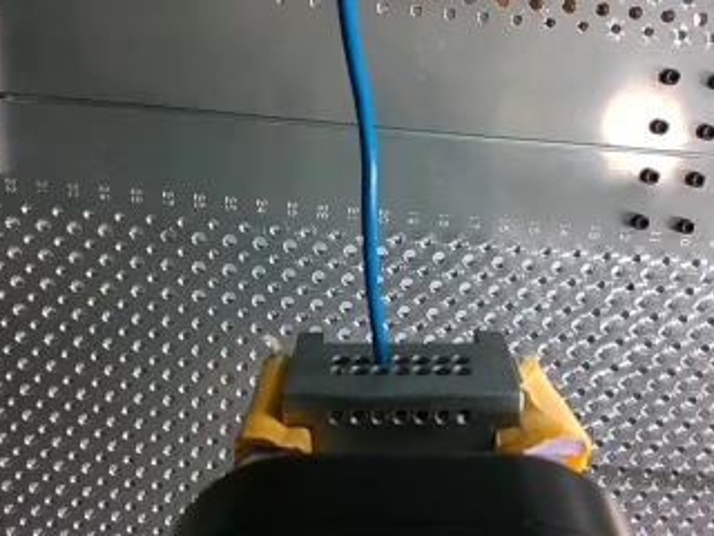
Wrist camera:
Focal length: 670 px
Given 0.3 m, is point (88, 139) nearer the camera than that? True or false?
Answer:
False
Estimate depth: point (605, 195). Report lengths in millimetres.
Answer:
~431 mm
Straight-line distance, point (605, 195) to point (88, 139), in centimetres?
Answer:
~33.2 cm
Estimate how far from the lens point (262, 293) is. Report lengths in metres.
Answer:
~0.459 m
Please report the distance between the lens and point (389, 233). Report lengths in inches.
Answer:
~17.5 in
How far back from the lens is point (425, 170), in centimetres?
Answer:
~43.1 cm
